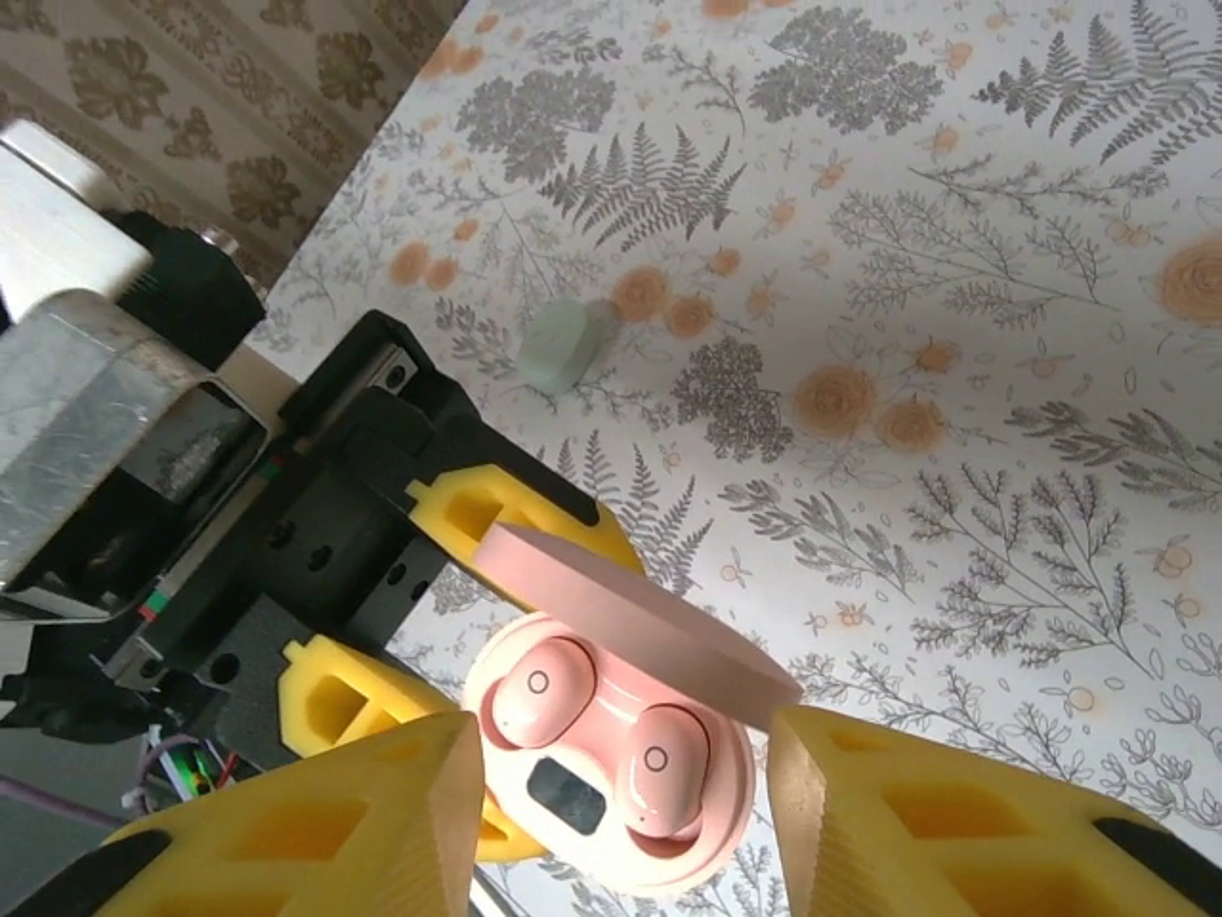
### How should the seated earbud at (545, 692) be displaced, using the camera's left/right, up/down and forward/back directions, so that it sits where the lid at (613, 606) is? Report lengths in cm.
right: 1.3; up: 2.1; back: 2.7

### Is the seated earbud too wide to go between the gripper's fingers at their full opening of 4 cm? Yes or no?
no

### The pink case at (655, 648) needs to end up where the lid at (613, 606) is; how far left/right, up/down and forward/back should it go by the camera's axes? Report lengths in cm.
left: 0.6; up: 0.5; forward: 0.3

